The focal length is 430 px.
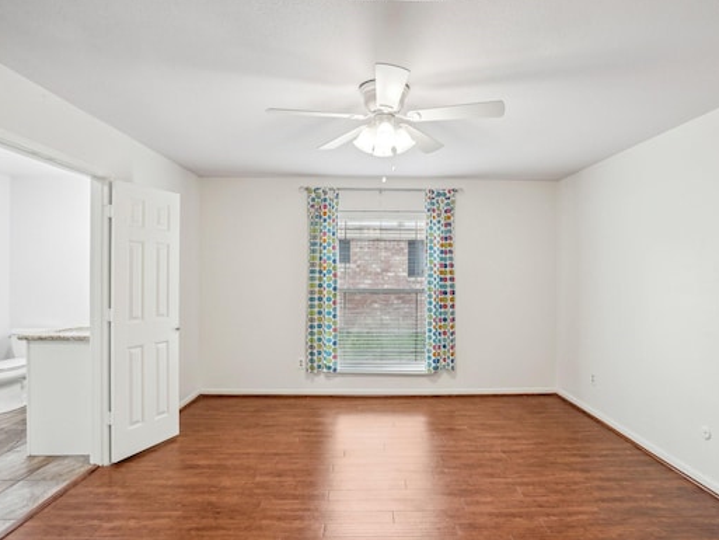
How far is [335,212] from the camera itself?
4.83 metres

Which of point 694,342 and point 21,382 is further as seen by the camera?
point 21,382

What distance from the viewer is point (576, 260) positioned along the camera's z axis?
4393mm

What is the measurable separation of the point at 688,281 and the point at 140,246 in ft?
13.4

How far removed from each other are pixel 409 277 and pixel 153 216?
2.63 meters

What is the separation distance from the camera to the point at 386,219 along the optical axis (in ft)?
16.0

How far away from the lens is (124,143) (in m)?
3.49

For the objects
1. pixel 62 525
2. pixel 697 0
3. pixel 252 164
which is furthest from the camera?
pixel 252 164

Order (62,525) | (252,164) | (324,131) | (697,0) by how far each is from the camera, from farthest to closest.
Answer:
(252,164) → (324,131) → (62,525) → (697,0)

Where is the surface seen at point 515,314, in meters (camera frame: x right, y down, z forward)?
(1.79, 0.51, 4.85)

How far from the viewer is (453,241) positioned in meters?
4.83

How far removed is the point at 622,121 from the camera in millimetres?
2865

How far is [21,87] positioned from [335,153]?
2122 mm

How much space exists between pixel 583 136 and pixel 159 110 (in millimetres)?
3047

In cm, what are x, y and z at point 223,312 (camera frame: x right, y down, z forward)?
(-151, 47, 494)

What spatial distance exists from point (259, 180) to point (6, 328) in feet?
10.9

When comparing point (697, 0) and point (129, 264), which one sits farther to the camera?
point (129, 264)

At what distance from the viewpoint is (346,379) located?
192 inches

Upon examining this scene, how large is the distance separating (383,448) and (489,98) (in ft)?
8.75

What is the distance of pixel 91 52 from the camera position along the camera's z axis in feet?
7.06

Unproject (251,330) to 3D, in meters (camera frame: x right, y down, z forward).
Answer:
(-1.20, 0.67, 4.93)

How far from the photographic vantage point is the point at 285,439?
366 cm

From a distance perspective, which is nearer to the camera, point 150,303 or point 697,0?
point 697,0
